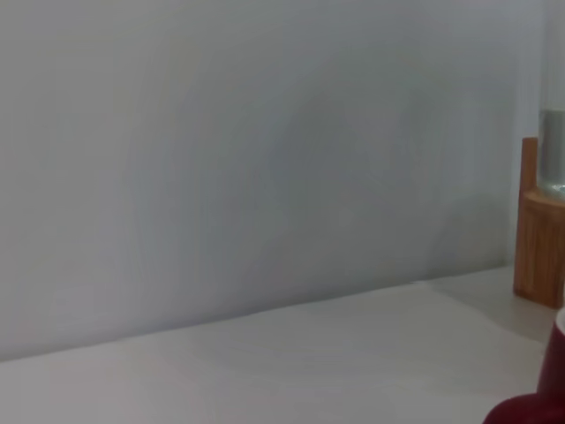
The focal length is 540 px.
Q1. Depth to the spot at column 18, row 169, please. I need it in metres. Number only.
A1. 0.376

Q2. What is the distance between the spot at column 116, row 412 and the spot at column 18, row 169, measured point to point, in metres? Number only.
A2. 0.179

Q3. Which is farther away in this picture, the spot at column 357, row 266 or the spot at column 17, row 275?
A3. spot at column 357, row 266

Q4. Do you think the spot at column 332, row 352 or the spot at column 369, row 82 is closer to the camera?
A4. spot at column 332, row 352

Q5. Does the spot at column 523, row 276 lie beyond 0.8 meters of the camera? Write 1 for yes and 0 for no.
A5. 0

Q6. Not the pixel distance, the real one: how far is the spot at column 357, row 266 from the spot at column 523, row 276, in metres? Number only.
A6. 0.149

